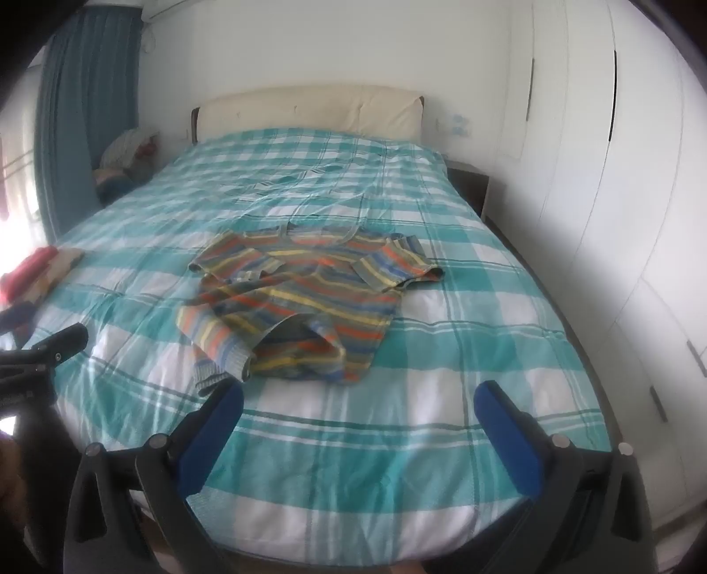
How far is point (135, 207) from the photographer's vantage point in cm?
85.0

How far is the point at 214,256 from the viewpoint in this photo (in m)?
0.491

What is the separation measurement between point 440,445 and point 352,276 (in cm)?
29.9

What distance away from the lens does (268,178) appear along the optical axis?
103.0 cm

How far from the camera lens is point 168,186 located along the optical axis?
3.482 ft

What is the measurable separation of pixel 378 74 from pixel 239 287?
71.16 inches

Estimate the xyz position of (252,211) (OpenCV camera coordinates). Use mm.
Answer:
(-282, -247, 674)

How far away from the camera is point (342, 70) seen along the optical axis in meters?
1.324

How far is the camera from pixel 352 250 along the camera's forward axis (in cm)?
51.2

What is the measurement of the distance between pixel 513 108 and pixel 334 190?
1.562 metres

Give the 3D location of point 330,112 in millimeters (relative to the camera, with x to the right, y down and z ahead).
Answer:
(-152, -1187, 1385)

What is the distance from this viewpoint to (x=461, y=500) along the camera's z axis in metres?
0.197

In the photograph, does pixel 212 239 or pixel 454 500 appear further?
pixel 212 239

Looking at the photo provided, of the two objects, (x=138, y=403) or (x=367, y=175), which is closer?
(x=138, y=403)

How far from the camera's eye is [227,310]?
37.5 cm

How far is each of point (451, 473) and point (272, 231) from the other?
0.563 meters

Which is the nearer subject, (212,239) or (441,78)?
(212,239)
